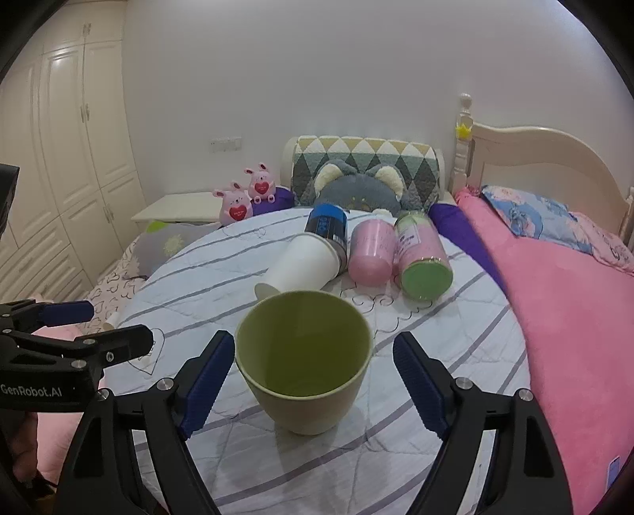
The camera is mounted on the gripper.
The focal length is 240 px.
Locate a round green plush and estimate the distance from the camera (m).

I'd need a view that shows the round green plush, and this one doesn't.

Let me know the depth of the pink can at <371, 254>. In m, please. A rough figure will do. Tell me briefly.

0.29 m.

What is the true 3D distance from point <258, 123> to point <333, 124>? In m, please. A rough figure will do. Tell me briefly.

They're about 0.42 m apart.

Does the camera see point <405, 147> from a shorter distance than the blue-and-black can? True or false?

false

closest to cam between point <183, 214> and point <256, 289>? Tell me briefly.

The closer one is point <256, 289>.

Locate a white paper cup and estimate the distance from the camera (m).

<303, 264>, 0.27 m

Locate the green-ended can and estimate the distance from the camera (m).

<422, 256>, 0.26 m

